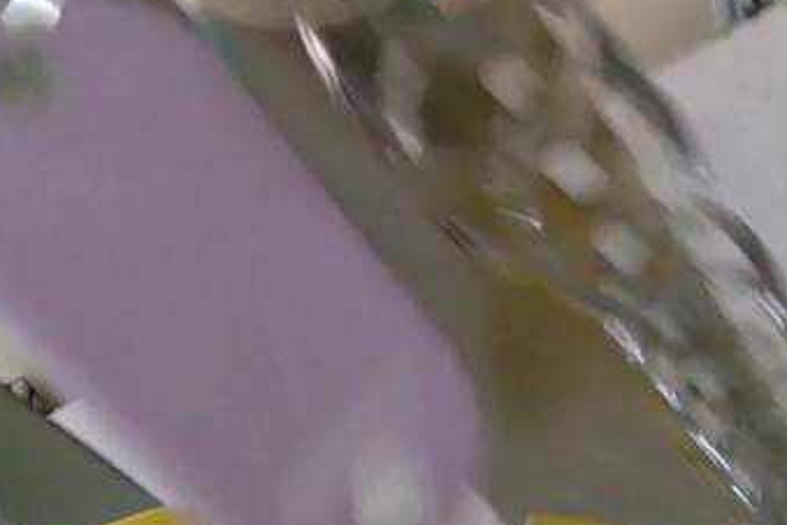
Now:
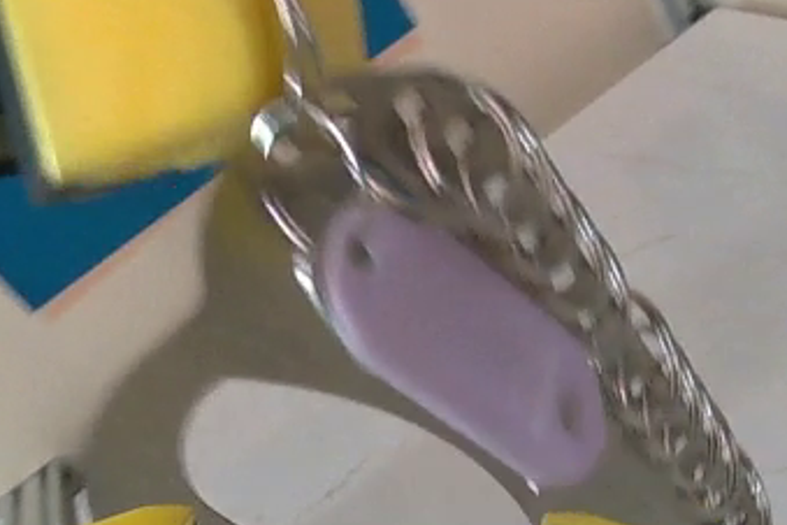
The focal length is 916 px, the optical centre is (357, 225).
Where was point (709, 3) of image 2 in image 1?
[772, 1]
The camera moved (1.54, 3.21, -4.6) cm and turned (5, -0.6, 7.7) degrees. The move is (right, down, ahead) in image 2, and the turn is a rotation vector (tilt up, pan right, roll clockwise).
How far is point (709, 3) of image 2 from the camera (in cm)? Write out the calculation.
Match in image 1: (772, 1)
Lens distortion: small
With the camera's turn undone = (772, 1) rotated by (-5, 0.6, -7.7) degrees = (747, 30)
Shift in x = 747 − 709 = 38 px
Pixels from centre = 747 − 357 = 390 px
Depth = (focal length × move right − pixels from centre × move ahead) ÷ shift = (916 × 1.54 − 390 × (-4.6)) ÷ 38 = (1410.64 − (-1794)) ÷ 38 = 3204.64 ÷ 38 = 84.3 cm
